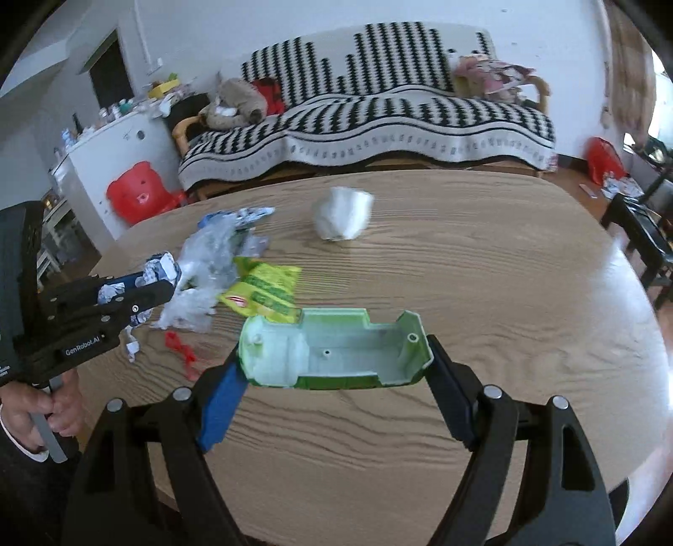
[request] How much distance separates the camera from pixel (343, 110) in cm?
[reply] I'd estimate 84.3 centimetres.
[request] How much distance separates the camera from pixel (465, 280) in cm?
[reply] I'd estimate 24.8 centimetres.
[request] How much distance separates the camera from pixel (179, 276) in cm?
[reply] I'd estimate 18.8 centimetres.
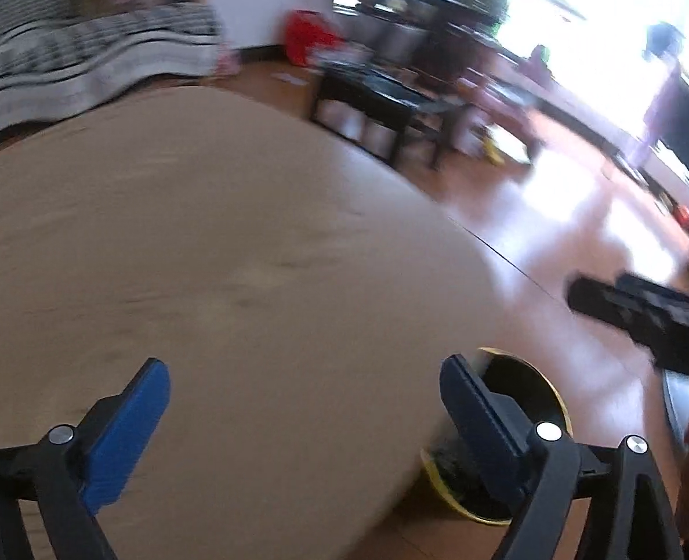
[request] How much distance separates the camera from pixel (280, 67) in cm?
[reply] I'd estimate 180.8 centimetres.
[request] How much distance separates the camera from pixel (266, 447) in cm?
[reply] I'd estimate 16.5 centimetres.
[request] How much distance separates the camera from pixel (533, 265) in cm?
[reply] I'd estimate 104.1 centimetres.
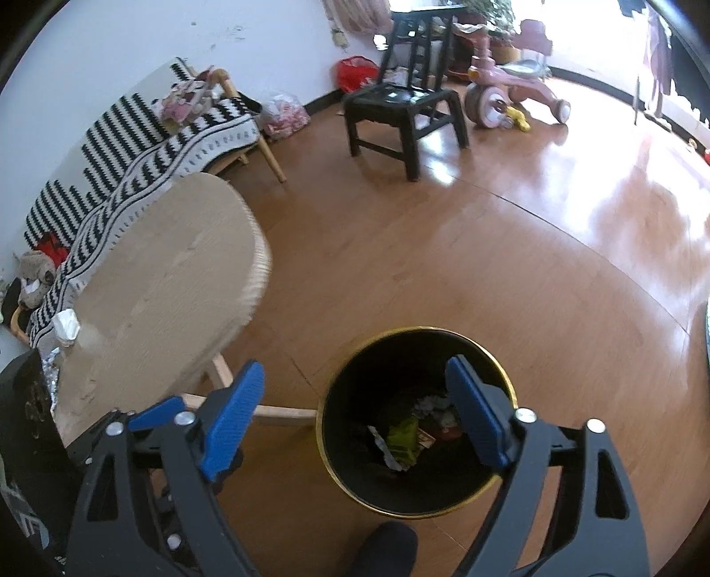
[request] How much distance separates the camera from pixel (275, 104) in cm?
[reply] I'd estimate 144.7 centimetres.
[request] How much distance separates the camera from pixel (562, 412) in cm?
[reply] I'd estimate 40.7 centimetres.
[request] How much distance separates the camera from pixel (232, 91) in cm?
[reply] I'd estimate 82.0 centimetres.
